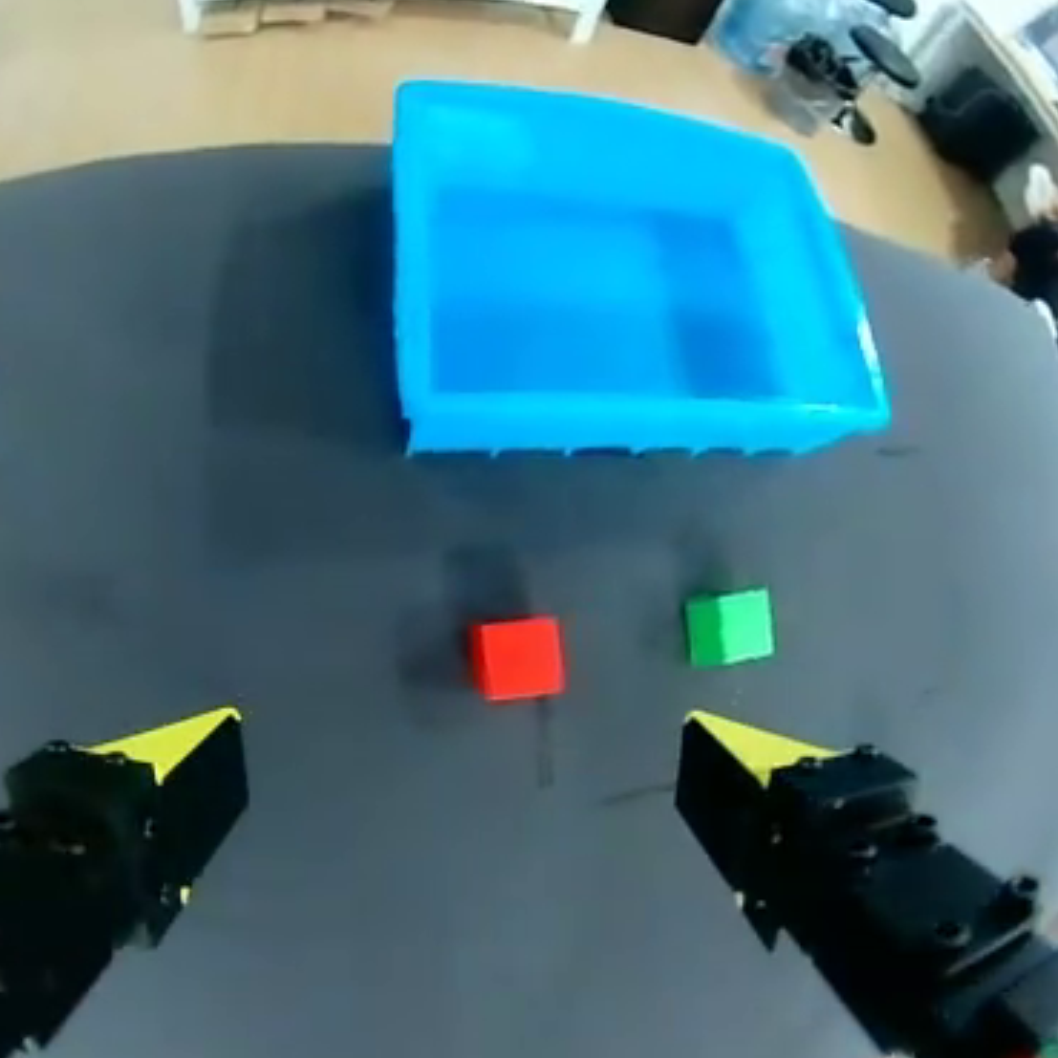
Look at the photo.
* **estimated depth of the blue plastic box at <626, 273>:** 11.7 inches
* **distance between the blue plastic box at <626, 273> and the green cube at <729, 623>:** 7.3 inches
* **the red cube at <520, 660> width (real):** 1.3 inches
